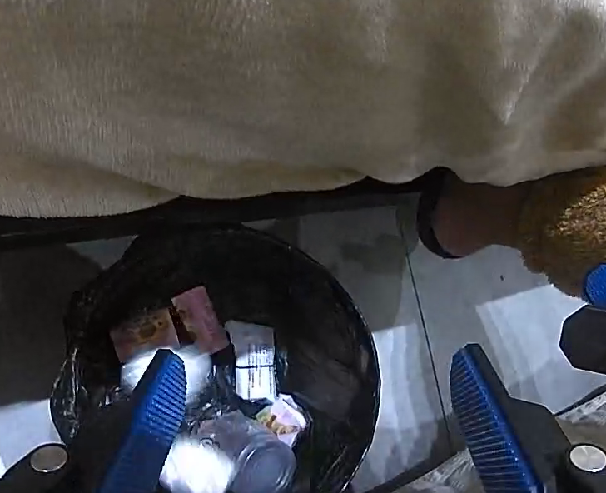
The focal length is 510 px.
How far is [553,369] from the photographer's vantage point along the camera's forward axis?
69.5 centimetres

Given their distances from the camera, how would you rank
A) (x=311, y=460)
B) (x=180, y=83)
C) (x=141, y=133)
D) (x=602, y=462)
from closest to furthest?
(x=602, y=462) < (x=180, y=83) < (x=141, y=133) < (x=311, y=460)

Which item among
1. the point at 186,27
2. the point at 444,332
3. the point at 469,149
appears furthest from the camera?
the point at 444,332

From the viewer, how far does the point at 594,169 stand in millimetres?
337

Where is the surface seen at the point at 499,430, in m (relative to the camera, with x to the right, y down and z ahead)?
(0.036, 0.035, 0.087)

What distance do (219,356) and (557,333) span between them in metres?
0.522

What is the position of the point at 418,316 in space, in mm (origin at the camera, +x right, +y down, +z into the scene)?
(142, 86, 621)

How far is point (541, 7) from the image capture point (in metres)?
0.135

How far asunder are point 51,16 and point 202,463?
0.400m

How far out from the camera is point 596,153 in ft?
0.987

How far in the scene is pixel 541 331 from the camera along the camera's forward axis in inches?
27.54

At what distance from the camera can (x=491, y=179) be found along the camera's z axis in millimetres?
293

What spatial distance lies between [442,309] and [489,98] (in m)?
0.490

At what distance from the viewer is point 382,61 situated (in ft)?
0.471

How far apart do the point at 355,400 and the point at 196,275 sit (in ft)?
0.610

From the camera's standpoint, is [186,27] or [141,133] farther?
[141,133]

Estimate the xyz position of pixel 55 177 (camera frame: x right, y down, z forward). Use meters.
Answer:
(-0.083, -0.022, 0.158)

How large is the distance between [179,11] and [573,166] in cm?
31.8

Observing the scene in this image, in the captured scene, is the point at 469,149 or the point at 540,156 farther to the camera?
the point at 540,156

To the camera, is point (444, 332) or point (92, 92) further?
point (444, 332)

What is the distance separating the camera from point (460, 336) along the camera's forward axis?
0.640 metres

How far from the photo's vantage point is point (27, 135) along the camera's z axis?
0.426 feet

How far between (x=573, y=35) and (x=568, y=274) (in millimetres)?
257
